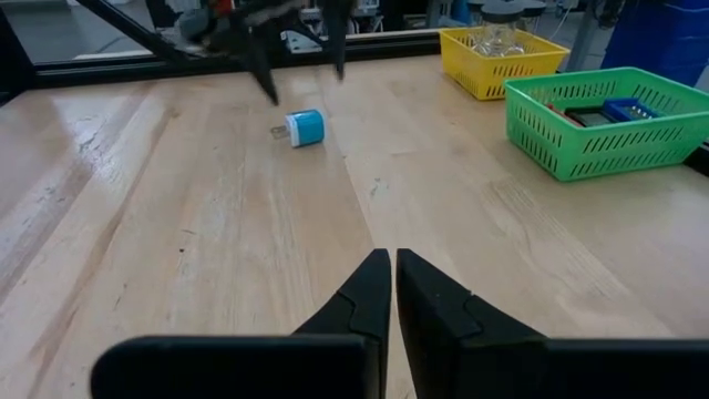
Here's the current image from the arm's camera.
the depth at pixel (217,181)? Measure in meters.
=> around 0.323 meters
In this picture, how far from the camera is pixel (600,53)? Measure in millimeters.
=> around 2825 millimeters
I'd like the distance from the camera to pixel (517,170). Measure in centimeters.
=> around 32.4 centimeters
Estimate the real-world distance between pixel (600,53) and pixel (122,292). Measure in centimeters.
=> around 355.1 centimeters
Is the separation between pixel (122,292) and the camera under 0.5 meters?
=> yes
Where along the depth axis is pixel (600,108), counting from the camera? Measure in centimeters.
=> around 35.4 centimeters
